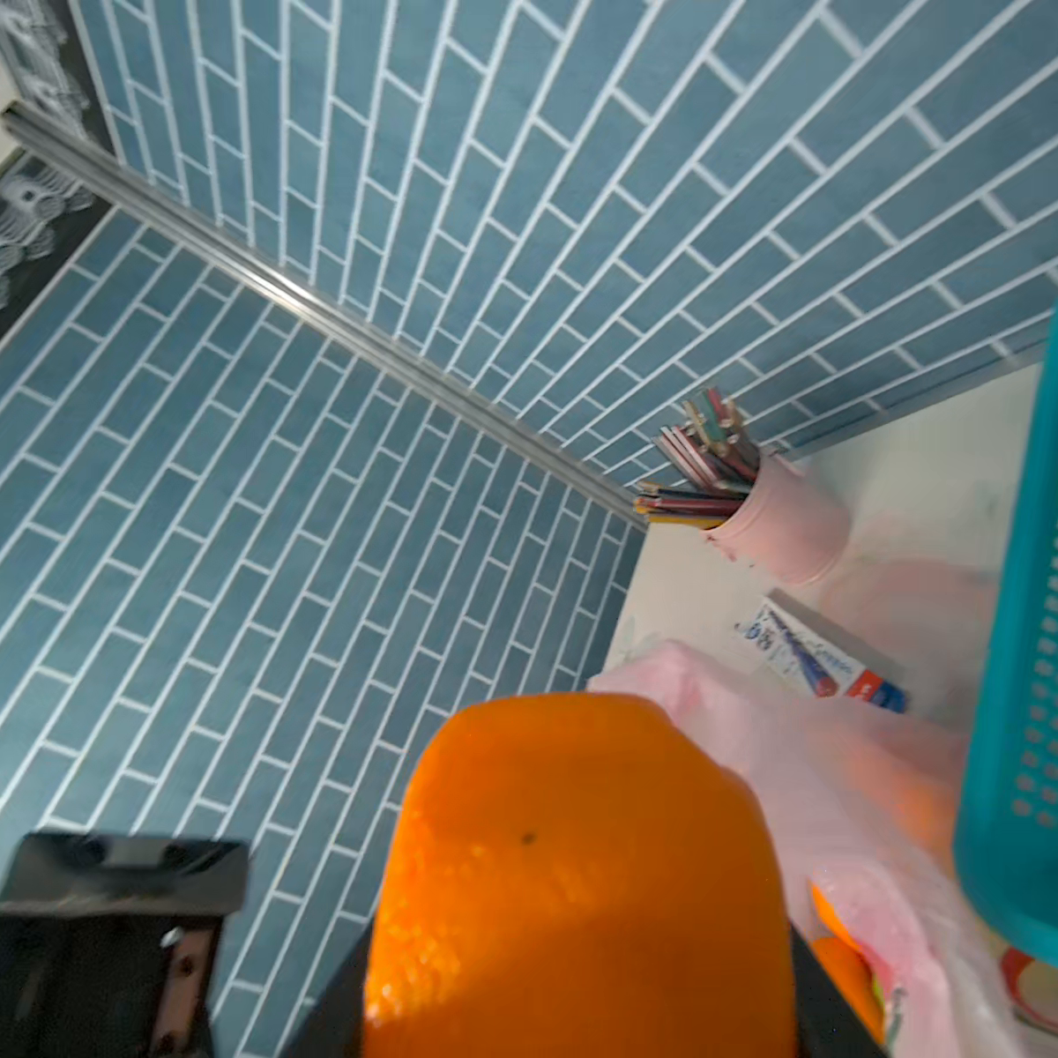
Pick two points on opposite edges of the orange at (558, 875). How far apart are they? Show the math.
True span ≈ 4.5 cm
Opposite edges: (385, 875), (779, 875)
Span in the image = 779 - 385 = 394 px
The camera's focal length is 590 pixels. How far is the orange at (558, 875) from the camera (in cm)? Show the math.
Depth = focal length * true span / span in the image = 590 * 4.5 / 394 = 6.7 cm
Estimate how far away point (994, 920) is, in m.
0.247
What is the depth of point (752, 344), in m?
0.617
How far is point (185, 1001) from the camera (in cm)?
20.0
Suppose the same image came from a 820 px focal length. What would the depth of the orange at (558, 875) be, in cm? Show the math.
Depth = focal length * true span / span in the image = 820 * 4.5 / 394 = 9.4 cm
